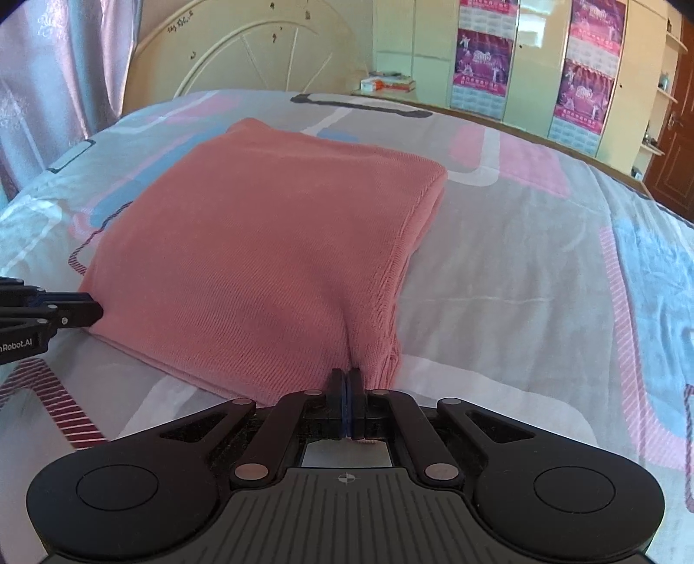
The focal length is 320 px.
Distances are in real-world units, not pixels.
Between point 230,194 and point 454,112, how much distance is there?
181.5 cm

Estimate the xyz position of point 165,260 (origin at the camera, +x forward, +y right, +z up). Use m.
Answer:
(0.186, -0.117, 0.027)

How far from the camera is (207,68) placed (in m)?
0.844

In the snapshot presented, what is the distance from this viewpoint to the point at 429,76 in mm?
1915

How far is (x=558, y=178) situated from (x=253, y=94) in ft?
1.879

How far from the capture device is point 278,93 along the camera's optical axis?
0.544 meters

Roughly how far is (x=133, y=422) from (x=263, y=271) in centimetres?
11.4

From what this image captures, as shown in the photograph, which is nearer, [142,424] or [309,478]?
[309,478]

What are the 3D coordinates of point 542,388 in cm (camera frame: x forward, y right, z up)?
(15.5, 10.9, -4.8)

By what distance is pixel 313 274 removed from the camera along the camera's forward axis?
0.596 ft

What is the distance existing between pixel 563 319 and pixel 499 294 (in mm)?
50

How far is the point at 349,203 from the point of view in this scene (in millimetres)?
225

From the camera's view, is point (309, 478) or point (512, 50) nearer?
point (309, 478)

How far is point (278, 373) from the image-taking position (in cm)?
15.6

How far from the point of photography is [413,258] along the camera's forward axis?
0.223 meters

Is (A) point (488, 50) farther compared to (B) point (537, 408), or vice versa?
(A) point (488, 50)

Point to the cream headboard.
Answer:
[260,57]

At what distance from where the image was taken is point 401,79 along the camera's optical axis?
1.931 meters
